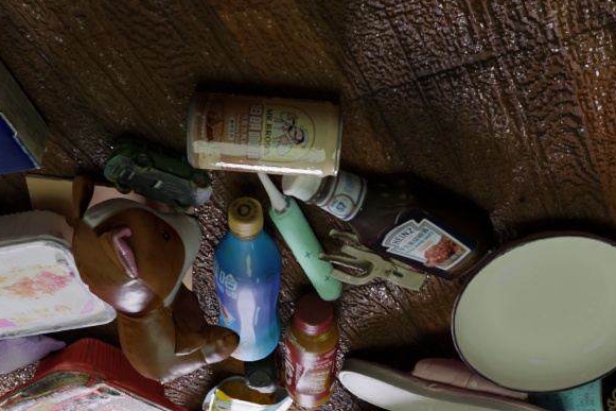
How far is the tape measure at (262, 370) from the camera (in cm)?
108.0
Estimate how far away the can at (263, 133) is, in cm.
75.1
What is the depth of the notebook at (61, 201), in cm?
94.0
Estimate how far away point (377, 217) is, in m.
0.824
